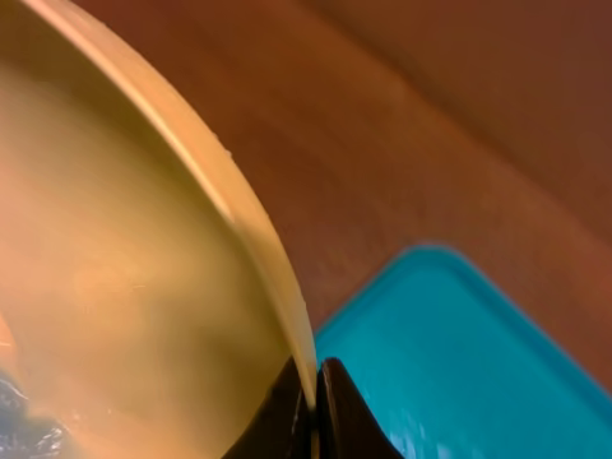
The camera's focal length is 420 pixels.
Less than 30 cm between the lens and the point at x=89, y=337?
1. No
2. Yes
2
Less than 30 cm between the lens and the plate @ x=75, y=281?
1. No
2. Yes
2
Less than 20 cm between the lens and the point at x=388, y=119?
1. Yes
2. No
2
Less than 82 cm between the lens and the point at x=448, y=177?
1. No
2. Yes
2
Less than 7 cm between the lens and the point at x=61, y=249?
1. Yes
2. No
2
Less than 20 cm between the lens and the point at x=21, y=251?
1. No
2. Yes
2
